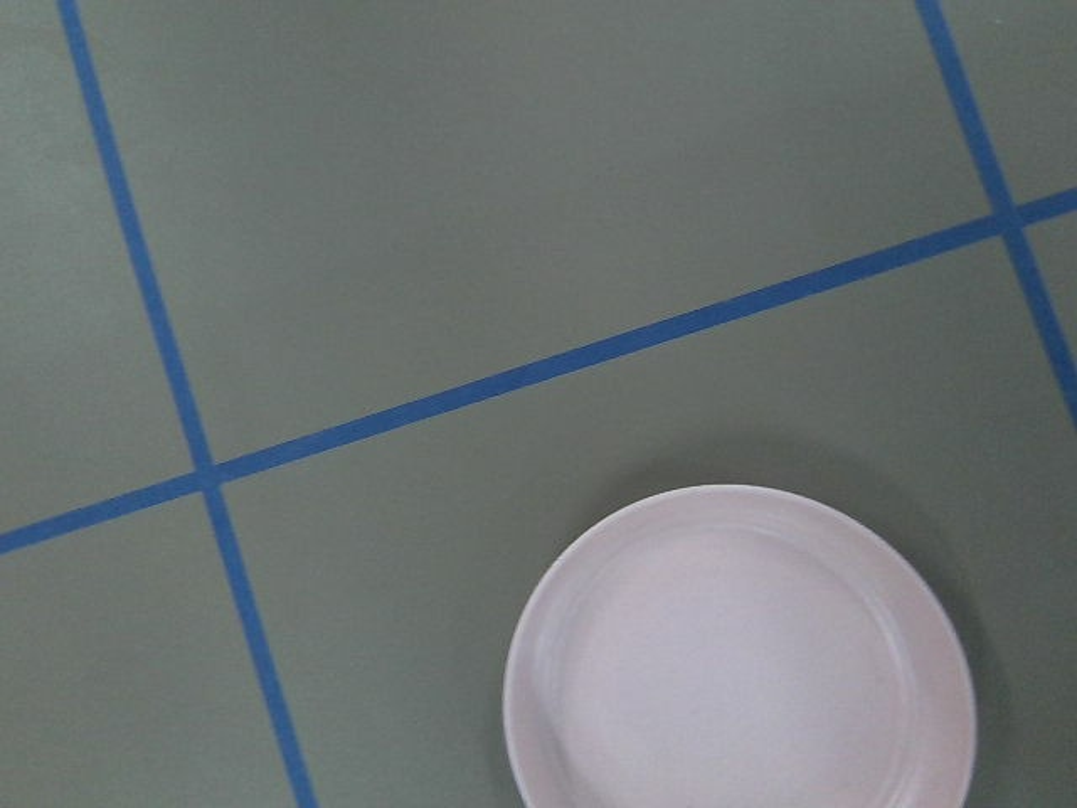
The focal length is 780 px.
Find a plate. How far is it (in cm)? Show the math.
Position in the image: (727, 647)
Endpoints: (510, 646), (960, 646)
Size in the image = 960 - 510 = 450 px
Physical size ≈ 19.8 cm
Distance from the camera = focal length × physical size / size in the image = 780 × 19.8 / 450 = 34.3 cm
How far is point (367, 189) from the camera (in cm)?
38.8
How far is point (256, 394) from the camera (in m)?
0.392
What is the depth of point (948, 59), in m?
0.359
